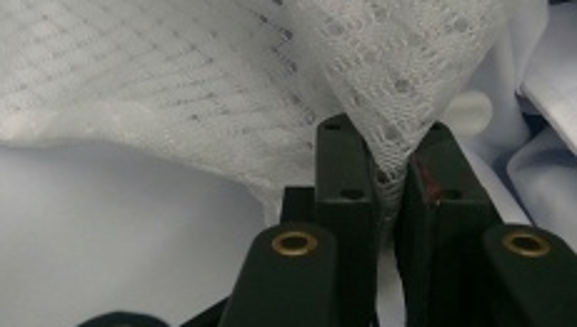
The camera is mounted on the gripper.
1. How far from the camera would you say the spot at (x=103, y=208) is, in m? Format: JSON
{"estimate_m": 0.160}
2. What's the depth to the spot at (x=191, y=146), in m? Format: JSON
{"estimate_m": 0.122}
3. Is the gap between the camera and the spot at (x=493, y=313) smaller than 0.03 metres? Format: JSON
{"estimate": false}
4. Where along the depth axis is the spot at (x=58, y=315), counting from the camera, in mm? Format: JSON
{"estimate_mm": 151}
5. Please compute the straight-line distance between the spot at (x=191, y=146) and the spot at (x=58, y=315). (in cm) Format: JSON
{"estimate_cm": 6.6}
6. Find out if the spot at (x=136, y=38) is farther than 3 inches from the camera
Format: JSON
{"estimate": true}
